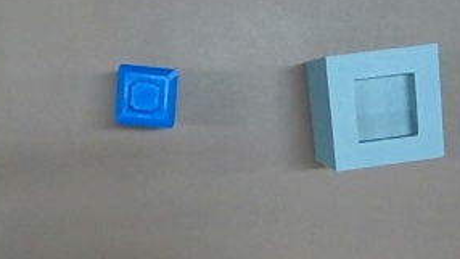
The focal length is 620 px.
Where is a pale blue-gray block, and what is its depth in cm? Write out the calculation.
Location: (377, 113)
Edges: (313, 115), (439, 101)
Span in pixels = sqrt((439 - 313)^2 + (115 - 101)^2) = 127 px
Actual span: about 10.3 cm
Distance = focal length * actual span / span in pixels = 620 * 10.3 / 127 = 50.3 cm
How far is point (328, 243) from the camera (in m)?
0.588
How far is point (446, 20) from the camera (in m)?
0.560
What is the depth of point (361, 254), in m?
0.594
